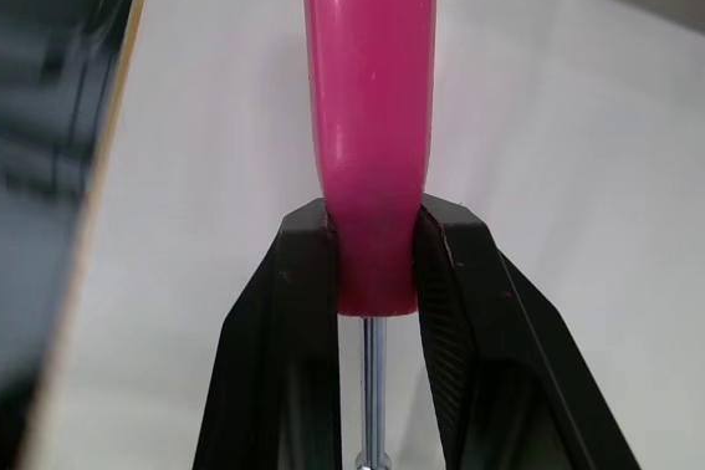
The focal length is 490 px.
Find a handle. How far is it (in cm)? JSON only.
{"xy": [369, 60], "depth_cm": 7.6}
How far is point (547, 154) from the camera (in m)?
0.130
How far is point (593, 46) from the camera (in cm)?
12.3
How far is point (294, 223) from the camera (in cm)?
8.1
